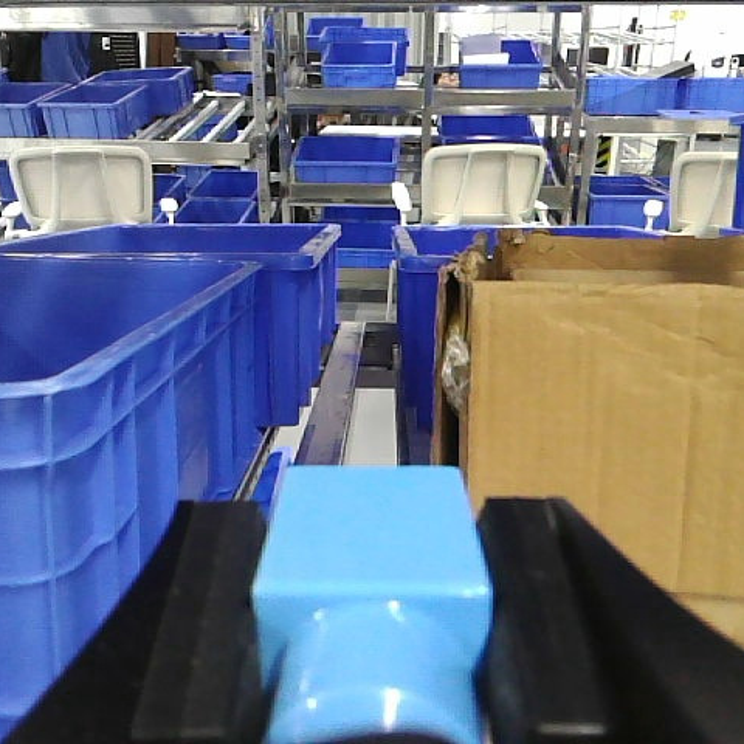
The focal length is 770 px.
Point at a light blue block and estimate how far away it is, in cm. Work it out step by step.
Location: (372, 588)
Edges: (254, 605), (490, 605)
Apparent span = 490 - 254 = 236 px
Physical span ≈ 2.7 cm
Distance = focal length · physical span / apparent span = 770 · 2.7 / 236 = 8.8 cm
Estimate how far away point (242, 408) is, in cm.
62.5
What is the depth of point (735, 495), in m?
0.374
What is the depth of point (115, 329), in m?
0.676
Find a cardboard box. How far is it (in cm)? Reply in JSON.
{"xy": [693, 411], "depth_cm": 36.9}
